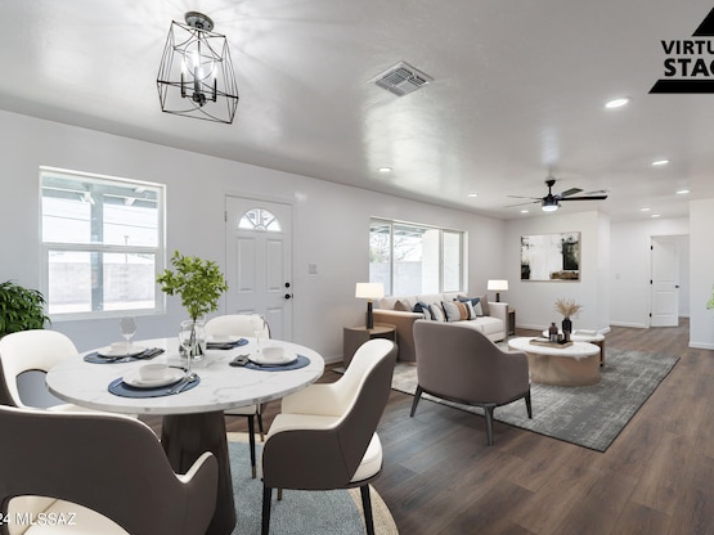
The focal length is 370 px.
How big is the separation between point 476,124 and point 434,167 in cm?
128

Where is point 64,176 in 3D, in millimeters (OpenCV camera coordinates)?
(-2514, -784, 3347)

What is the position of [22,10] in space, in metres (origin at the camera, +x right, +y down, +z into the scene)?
(-1.56, -1.20, 1.82)

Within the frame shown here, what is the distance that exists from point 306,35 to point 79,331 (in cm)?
305

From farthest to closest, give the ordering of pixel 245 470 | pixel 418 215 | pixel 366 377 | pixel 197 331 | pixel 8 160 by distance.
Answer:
1. pixel 418 215
2. pixel 8 160
3. pixel 245 470
4. pixel 197 331
5. pixel 366 377

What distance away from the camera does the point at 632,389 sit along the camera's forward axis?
12.3 ft

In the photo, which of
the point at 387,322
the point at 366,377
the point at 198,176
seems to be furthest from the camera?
the point at 387,322

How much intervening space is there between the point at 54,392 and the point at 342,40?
201 cm

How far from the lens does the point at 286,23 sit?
6.02 feet

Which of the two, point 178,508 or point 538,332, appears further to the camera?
point 538,332

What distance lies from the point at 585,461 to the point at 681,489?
49cm

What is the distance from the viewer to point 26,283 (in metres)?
3.06

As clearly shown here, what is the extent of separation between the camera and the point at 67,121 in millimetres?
3152

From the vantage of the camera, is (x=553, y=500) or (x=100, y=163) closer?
(x=553, y=500)

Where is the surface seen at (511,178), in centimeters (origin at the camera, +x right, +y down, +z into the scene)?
(199, -115, 467)

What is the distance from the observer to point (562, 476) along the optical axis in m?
2.20

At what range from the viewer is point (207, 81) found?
2.41 meters

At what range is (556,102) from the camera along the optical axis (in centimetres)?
259

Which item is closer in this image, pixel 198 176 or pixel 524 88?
pixel 524 88

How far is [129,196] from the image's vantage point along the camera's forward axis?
364cm

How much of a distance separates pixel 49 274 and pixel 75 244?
31cm

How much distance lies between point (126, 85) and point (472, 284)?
6.38 meters

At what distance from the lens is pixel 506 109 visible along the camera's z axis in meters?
2.74
